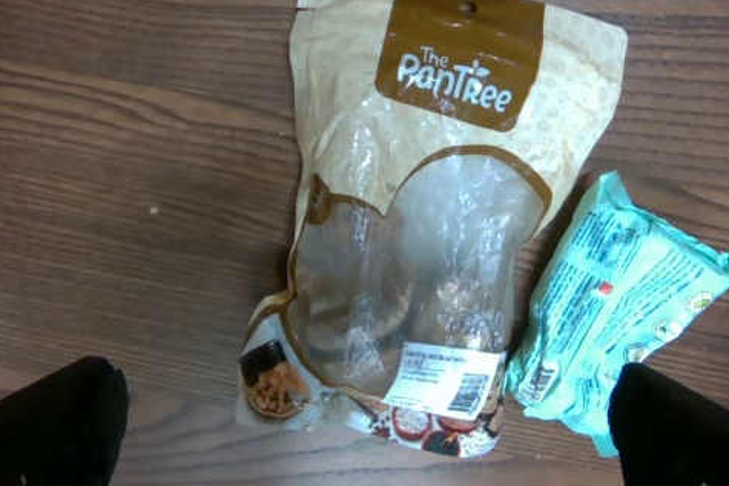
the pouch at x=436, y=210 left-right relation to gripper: right
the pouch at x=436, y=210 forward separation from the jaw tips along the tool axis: 133mm
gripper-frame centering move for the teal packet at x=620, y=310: 121mm to the right, 71mm down
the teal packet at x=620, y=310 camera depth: 231mm
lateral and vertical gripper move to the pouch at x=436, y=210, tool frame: 35mm to the right, 28mm down
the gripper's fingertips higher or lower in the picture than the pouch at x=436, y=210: lower
